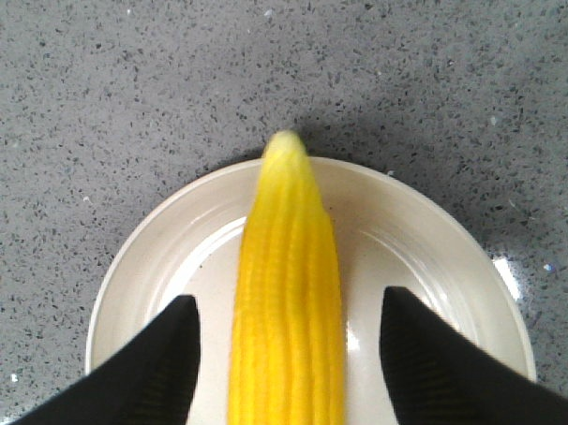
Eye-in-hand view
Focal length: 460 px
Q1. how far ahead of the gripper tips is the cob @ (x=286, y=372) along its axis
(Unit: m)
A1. about 0.033 metres

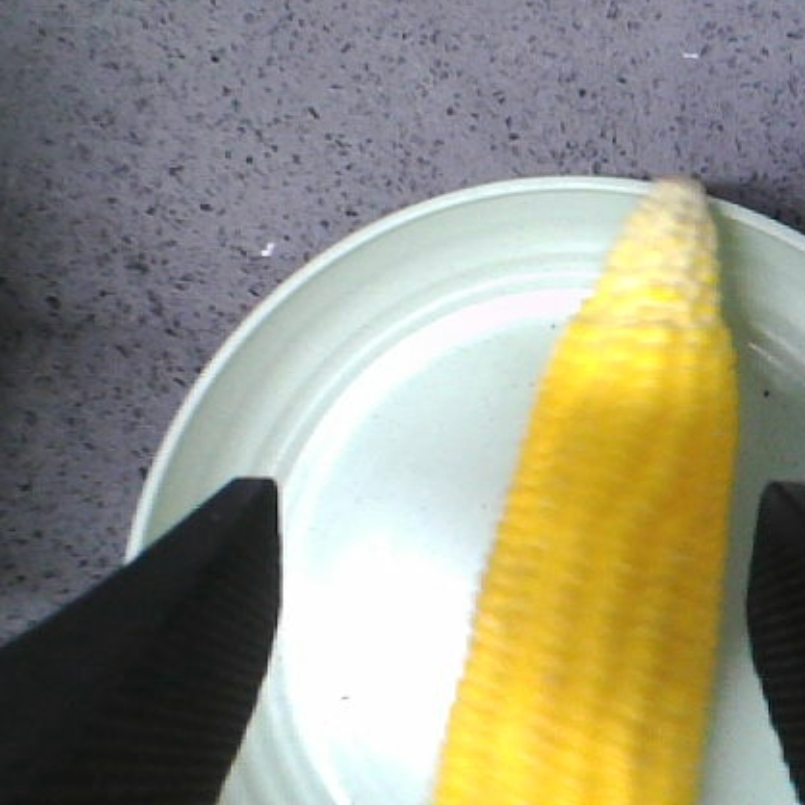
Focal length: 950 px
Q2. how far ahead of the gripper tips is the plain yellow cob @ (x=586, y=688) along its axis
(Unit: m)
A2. about 0.032 metres

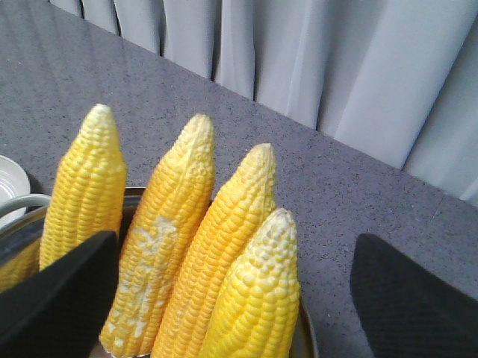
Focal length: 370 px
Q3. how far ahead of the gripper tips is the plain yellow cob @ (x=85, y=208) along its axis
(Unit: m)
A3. about 0.093 metres

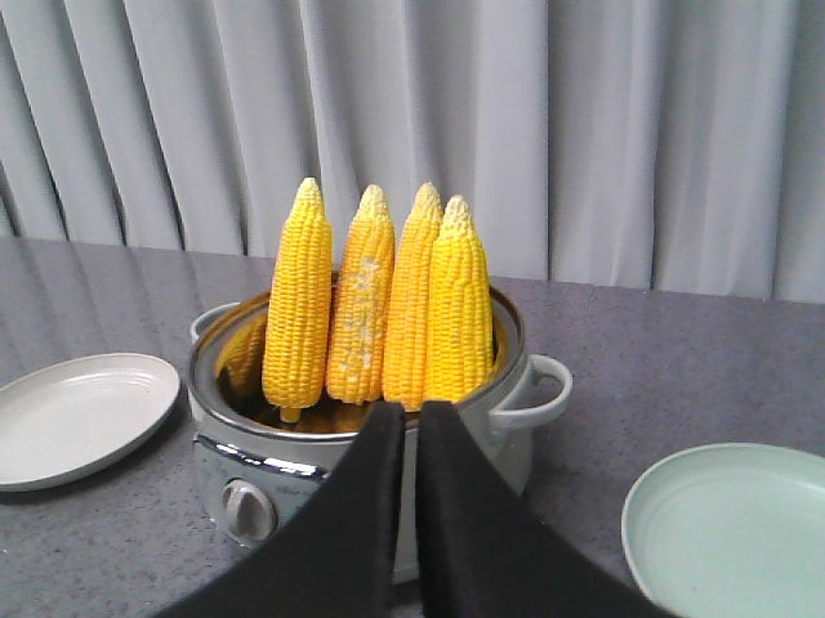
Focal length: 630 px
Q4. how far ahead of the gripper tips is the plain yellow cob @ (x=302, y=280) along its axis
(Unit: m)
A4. about 0.360 metres

